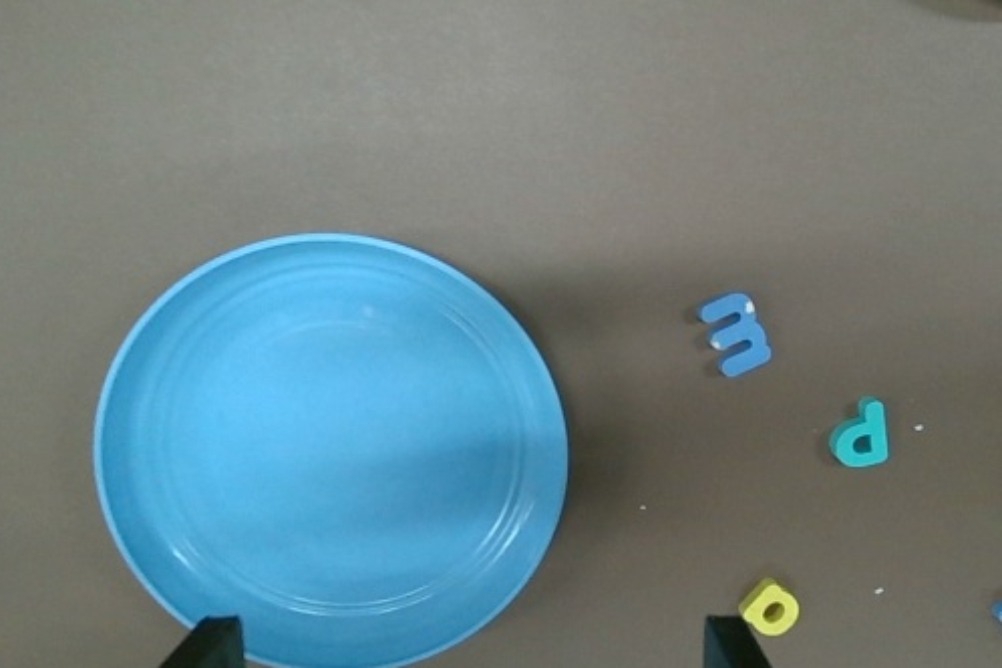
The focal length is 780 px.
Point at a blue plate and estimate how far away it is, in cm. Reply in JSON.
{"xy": [332, 439], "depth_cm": 34.7}
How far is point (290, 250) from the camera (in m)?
0.32
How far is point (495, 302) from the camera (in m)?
0.32
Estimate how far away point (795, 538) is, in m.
0.38
